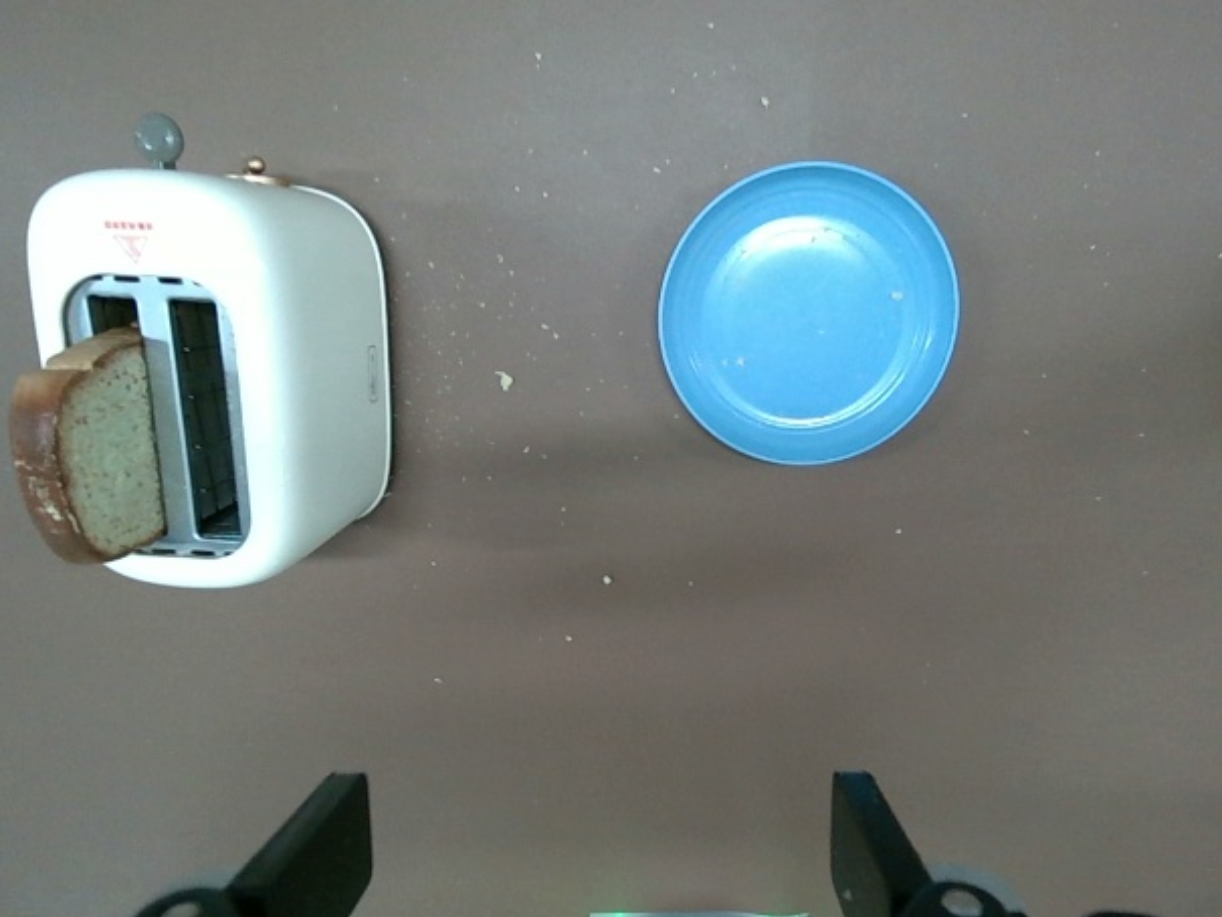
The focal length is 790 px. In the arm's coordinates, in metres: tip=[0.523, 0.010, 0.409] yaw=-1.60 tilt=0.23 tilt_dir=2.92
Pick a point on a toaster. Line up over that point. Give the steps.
Toaster: pixel (213, 404)
Where the gripper would land: (662, 401)
Offset right in the image ≈ -0.247 m
Offset up in the image ≈ 0.029 m
Image right, in the arm's axes = (cos(yaw), sin(yaw)) = (cos(-1.60), sin(-1.60)) = (-0.029, -1.000)
Image up, in the arm's axes = (-sin(yaw), cos(yaw)) = (1.000, -0.029)
Move = offset right × image right + offset up × image up = -0.247 × (-0.029, -1.000) + 0.029 × (1.000, -0.029) = (0.036, 0.246) m
Goal = tip + move = (0.523, 0.010) + (0.036, 0.246) = (0.559, 0.256) m
Length of the move = √(0.036² + 0.246²) = 0.249 m
Already lined up (within 0.02 m)? 0.249 ≥ 0.02, so no
